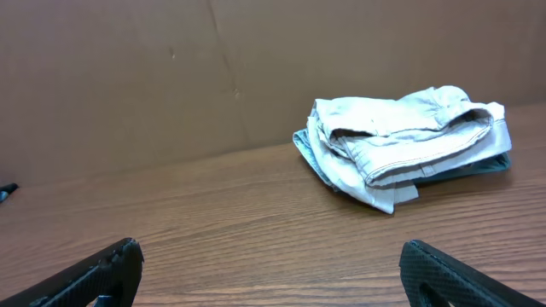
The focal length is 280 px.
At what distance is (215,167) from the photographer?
60.9 cm

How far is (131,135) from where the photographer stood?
2.123ft

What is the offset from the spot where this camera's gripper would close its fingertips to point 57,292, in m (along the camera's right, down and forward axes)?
(-0.046, -0.004, -0.035)

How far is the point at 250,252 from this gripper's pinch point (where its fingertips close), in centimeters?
27.9

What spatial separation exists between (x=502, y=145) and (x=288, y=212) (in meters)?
0.297

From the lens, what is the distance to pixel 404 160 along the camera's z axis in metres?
0.350

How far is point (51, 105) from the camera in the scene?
617mm

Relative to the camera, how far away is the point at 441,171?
36.2 cm

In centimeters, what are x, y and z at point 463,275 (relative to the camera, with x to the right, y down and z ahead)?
(4.7, 3.0, 6.6)

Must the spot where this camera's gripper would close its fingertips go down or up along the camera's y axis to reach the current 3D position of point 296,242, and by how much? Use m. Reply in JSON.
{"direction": "down", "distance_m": 0.081}

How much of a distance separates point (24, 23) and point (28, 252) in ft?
1.419

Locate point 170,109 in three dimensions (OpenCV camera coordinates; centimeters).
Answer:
(-22.3, -9.5, 61.4)

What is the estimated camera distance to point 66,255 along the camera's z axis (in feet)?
1.414

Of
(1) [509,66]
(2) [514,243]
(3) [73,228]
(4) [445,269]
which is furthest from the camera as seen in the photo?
(1) [509,66]

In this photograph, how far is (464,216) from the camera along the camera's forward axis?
334 millimetres

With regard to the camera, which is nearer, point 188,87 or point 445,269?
point 445,269

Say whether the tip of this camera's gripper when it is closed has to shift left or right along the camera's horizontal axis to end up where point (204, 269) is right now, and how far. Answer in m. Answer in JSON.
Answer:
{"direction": "left", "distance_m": 0.083}

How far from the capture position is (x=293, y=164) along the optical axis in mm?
550

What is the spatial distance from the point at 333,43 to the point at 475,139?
0.313 meters

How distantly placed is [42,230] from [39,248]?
0.066 metres

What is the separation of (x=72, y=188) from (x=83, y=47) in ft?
1.112

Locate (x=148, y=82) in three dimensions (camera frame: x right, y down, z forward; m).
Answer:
(-0.260, -0.149, 0.585)

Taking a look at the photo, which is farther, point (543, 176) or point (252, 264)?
point (543, 176)

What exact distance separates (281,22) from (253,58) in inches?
3.38

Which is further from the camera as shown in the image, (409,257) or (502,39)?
(502,39)

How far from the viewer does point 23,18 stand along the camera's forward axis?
1.741 feet

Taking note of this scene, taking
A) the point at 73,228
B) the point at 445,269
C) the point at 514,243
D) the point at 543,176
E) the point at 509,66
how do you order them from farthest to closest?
1. the point at 509,66
2. the point at 73,228
3. the point at 543,176
4. the point at 514,243
5. the point at 445,269
